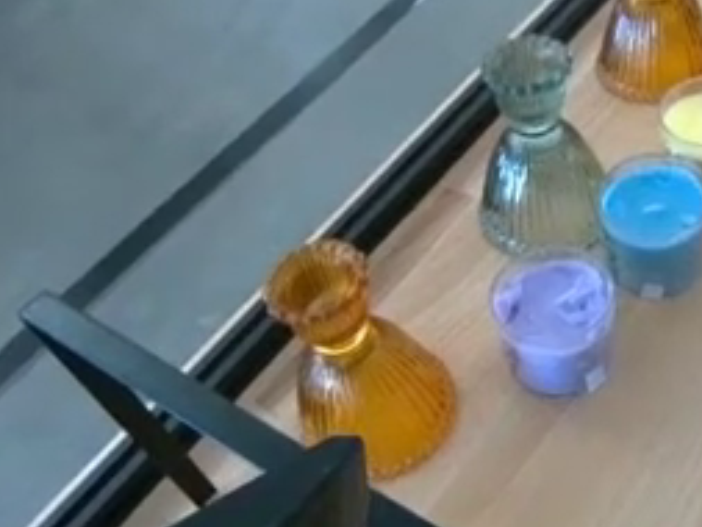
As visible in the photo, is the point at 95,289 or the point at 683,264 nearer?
the point at 683,264

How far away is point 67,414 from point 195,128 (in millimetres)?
738

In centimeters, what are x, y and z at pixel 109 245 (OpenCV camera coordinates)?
(-46.9, -3.2, 193.2)

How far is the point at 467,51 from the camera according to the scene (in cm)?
204.2

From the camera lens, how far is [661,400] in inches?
14.05

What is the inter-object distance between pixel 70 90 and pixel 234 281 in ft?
2.818

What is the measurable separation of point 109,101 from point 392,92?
0.697 metres

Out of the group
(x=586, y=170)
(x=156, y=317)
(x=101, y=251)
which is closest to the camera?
(x=586, y=170)

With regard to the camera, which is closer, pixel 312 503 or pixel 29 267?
pixel 312 503

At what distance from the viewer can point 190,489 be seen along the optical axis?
397 mm

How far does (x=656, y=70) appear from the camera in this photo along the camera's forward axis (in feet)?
1.545

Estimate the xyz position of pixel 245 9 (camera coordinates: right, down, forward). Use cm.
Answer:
(-25.0, -63.4, 239.1)

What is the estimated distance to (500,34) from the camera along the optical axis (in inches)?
80.59

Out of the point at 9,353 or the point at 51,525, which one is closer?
the point at 51,525

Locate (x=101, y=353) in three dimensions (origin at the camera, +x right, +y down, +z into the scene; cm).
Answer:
(-7.0, 2.7, 27.6)

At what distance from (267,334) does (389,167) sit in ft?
0.422

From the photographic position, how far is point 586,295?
14.18 inches

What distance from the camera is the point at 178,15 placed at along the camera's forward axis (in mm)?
2457

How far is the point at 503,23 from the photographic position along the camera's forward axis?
2.076 m

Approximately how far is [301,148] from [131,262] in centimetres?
41.3

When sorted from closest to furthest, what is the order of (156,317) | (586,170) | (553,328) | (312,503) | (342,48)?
(312,503), (553,328), (586,170), (156,317), (342,48)

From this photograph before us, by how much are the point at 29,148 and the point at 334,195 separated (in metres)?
0.794

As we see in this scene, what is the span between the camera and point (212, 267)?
1805 mm
